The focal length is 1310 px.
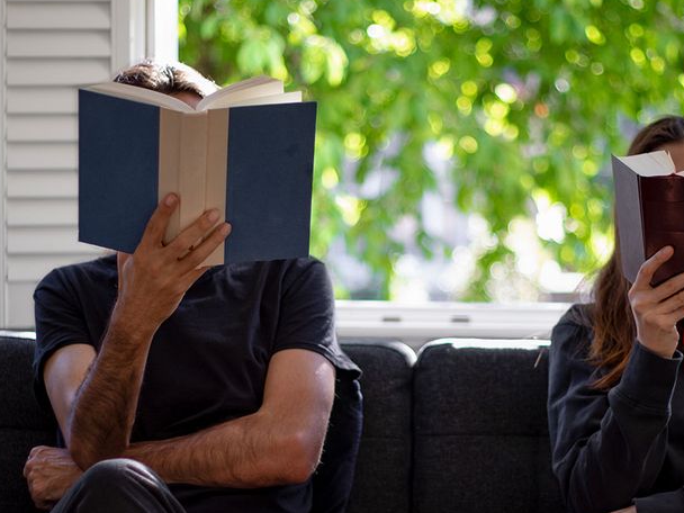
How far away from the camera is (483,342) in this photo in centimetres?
232

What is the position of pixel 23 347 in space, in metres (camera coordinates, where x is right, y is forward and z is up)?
(-0.56, 2.33, -0.16)

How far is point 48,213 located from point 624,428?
143 cm

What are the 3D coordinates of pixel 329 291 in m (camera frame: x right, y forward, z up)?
(-0.02, 2.13, -0.06)

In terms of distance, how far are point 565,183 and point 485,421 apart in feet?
8.48

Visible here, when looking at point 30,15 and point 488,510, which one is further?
point 30,15

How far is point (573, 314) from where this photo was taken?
210 cm

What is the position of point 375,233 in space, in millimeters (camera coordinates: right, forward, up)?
(120, 4733, 83)

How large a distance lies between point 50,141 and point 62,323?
765 mm

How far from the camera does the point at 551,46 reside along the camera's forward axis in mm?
4703

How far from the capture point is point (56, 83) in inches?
109

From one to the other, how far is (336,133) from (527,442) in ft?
8.26

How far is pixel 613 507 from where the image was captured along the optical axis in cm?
188

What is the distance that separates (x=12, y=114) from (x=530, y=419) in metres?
1.27

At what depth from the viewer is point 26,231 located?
2.78 m

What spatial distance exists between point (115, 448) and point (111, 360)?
16 centimetres

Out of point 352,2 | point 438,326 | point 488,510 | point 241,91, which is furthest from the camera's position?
point 352,2

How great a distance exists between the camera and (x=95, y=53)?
109 inches

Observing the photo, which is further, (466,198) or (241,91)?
(466,198)

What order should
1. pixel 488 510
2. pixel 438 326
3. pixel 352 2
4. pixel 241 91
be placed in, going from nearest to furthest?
1. pixel 241 91
2. pixel 488 510
3. pixel 438 326
4. pixel 352 2

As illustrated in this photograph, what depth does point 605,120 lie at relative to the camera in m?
4.74

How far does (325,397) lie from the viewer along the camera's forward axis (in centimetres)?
201

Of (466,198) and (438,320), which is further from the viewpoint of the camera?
(466,198)
